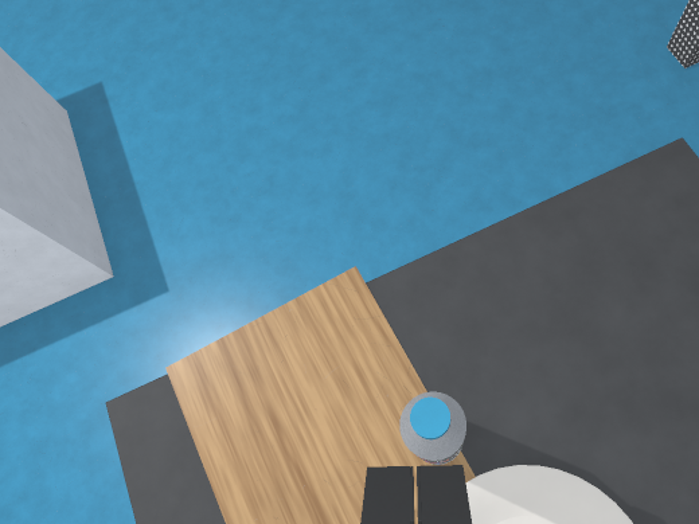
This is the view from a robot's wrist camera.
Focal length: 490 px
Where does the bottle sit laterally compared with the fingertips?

right 1.6 cm

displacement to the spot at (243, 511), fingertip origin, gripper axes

left 17.4 cm / down 27.9 cm / forward 28.1 cm

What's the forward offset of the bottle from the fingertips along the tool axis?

around 18.5 cm

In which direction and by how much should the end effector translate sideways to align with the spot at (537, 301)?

right 14.4 cm

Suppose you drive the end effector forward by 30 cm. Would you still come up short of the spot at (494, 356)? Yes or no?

yes

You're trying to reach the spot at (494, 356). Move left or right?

right

